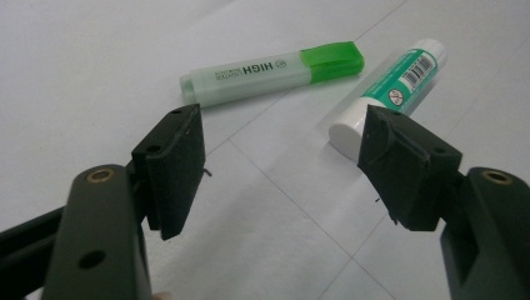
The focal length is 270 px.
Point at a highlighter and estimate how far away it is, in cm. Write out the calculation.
Location: (269, 74)
Endpoints: (182, 92), (361, 54)
Apparent size = √((361 − 182)² + (92 − 54)²) = 183 px
True size ≈ 11.9 cm
Depth = focal length × true size ÷ apparent size = 270 × 11.9 ÷ 183 = 17.6 cm
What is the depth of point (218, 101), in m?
0.17
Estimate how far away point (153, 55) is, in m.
0.19
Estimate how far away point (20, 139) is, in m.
0.16
